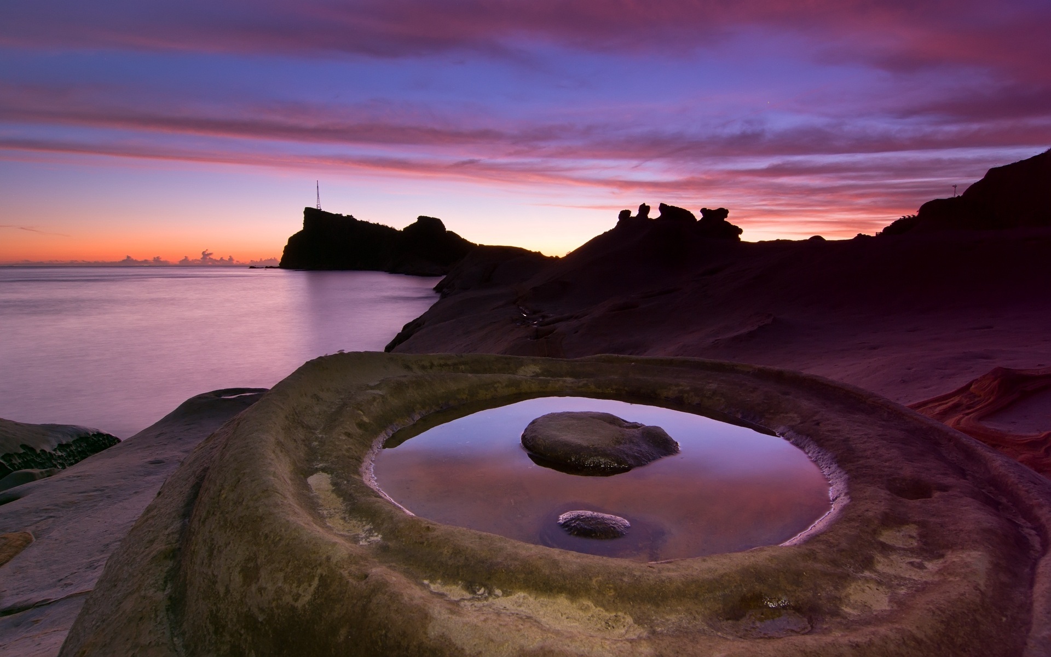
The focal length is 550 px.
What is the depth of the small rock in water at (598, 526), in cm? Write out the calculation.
Edges: (557, 519), (627, 530)
Actual size ≈ 32.6 cm
Apparent size = sqrt((627 - 557)^2 + (530 - 519)^2) = 71 px
Distance from the camera = focal length * actual size / apparent size = 550 * 32.6 / 71 = 252.5 cm
